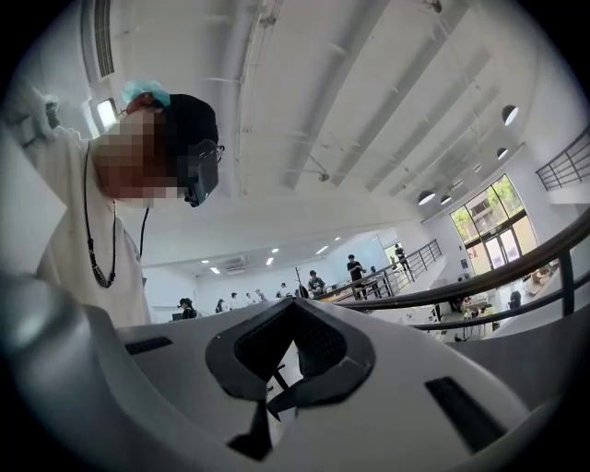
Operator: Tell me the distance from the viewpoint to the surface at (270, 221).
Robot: roughly 113.1 in
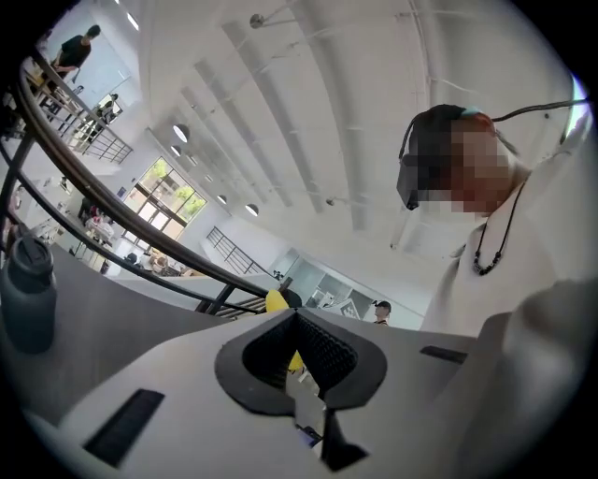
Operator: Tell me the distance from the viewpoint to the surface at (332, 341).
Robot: roughly 2.7 in
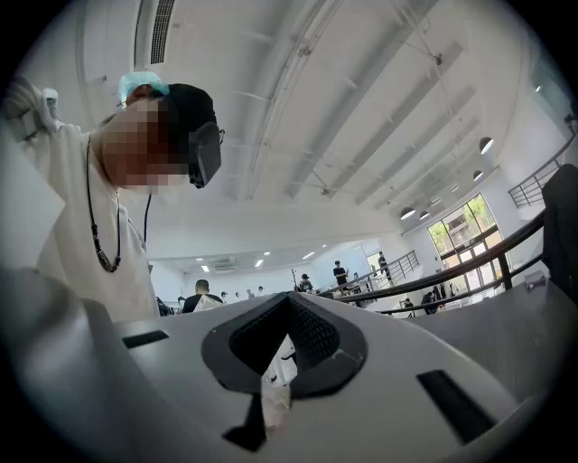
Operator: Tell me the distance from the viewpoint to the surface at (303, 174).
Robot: roughly 108.9 in
